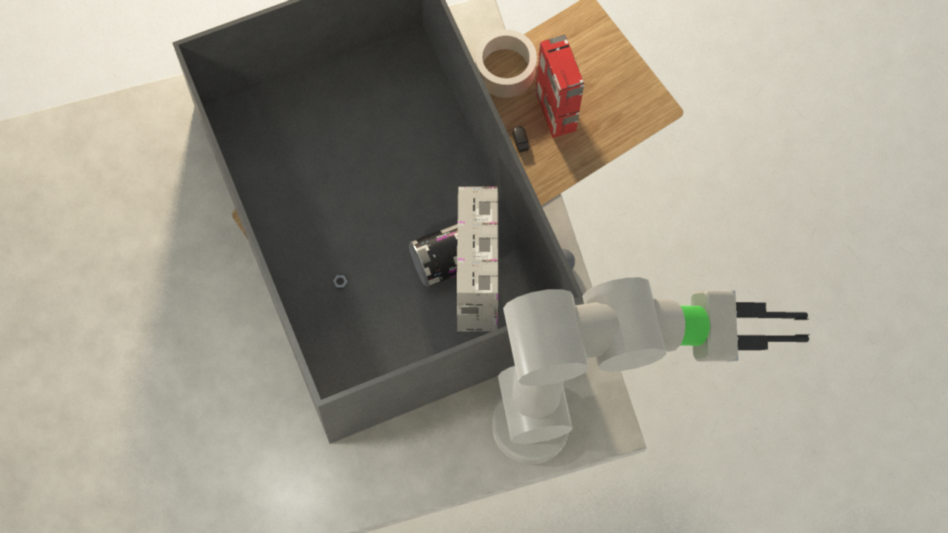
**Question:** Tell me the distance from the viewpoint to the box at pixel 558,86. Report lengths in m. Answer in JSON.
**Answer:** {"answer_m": 2.44}

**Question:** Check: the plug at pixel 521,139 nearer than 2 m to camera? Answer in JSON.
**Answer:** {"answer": false}

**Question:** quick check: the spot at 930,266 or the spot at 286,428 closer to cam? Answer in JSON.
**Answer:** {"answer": "spot at 286,428"}

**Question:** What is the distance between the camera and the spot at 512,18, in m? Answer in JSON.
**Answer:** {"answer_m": 3.41}

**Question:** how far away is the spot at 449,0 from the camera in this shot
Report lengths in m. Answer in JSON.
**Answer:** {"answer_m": 3.42}

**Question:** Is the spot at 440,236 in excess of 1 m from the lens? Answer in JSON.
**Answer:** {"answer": true}

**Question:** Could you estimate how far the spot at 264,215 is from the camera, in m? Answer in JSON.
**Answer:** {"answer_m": 2.55}

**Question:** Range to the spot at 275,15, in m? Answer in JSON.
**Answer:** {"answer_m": 2.45}

